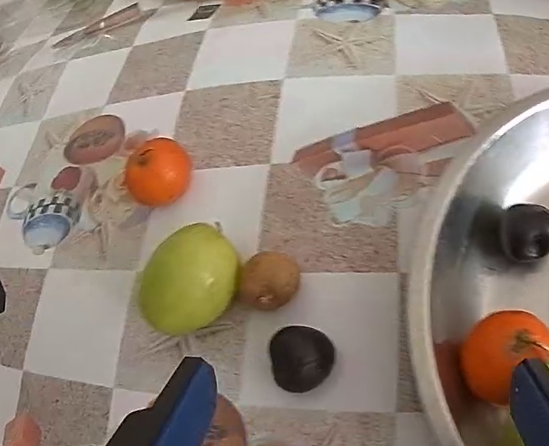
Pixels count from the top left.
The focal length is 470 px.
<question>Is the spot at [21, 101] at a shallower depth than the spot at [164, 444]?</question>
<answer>no</answer>
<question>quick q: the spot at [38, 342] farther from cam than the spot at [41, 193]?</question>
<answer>no</answer>
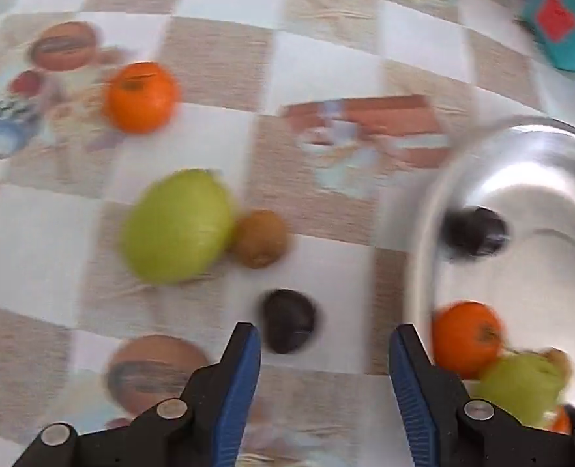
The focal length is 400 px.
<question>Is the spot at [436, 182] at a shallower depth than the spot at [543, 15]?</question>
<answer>yes</answer>
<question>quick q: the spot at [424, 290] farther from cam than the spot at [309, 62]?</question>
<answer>no</answer>
